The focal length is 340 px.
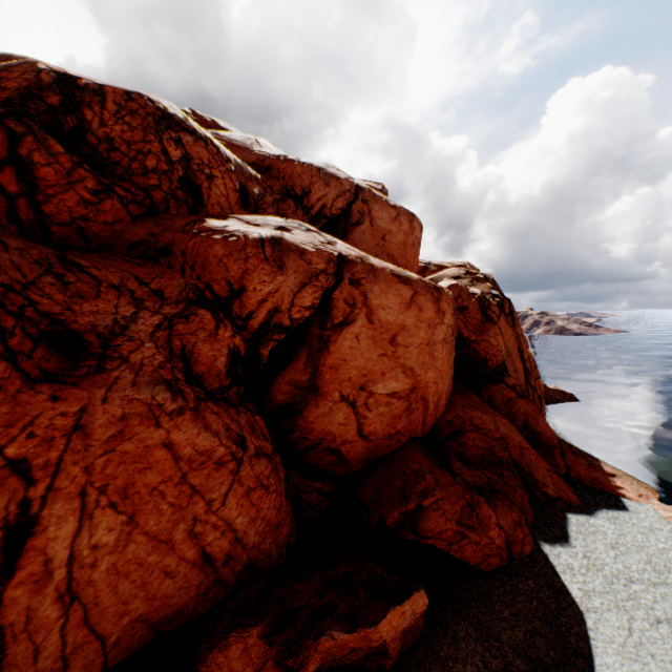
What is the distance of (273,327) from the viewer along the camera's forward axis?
14234mm

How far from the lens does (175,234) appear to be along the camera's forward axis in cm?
1434

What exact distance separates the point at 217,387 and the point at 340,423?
6382mm

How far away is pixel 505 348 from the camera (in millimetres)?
26312

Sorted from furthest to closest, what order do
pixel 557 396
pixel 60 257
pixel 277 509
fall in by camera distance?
pixel 557 396
pixel 277 509
pixel 60 257

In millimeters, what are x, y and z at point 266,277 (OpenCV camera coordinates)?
(-2914, -2432, 14023)

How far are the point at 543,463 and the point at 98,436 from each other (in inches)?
845

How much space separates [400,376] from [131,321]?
40.2 ft

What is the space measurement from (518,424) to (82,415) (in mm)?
23562

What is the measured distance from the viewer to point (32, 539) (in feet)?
26.2

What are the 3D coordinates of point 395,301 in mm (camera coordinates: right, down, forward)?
(3186, -1833, 18047)

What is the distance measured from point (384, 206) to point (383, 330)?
18.2 metres

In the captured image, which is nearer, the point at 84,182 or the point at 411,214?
the point at 84,182

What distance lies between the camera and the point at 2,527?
25.1 feet

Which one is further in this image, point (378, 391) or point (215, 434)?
point (378, 391)

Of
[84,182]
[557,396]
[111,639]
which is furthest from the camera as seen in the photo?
[557,396]

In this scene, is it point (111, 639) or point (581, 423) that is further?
point (581, 423)

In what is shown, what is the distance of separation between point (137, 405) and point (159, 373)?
4.31 ft

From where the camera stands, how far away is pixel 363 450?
55.6 ft

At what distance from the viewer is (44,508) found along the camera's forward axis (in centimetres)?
818

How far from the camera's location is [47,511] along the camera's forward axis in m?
8.21

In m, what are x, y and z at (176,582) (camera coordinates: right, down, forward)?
(-4.66, 7.22, 9.85)

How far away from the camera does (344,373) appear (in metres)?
16.6
